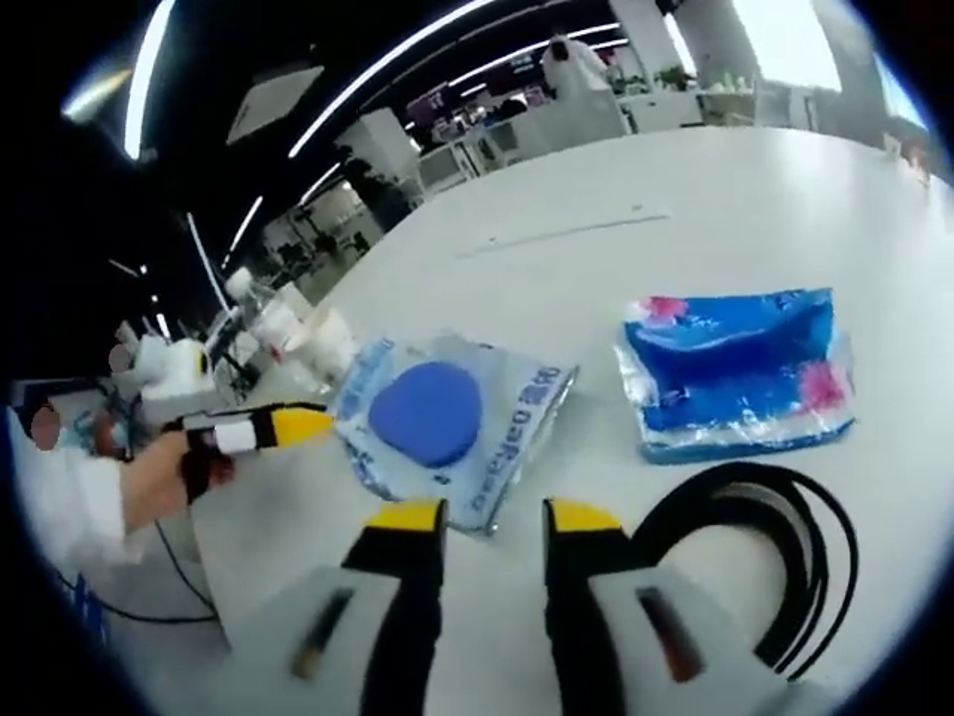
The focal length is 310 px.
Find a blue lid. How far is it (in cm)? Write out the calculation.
Pixel: (428, 413)
Endpoints: (403, 452), (459, 367)
Size in the image = sqrt((459 - 403)**2 + (452 - 367)**2) = 102 px
Actual size ~ 7.3 cm
Depth = focal length * actual size / size in the image = 310 * 7.3 / 102 = 22.2 cm
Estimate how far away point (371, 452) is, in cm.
22.0
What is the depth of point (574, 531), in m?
0.085
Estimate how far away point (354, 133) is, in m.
4.010
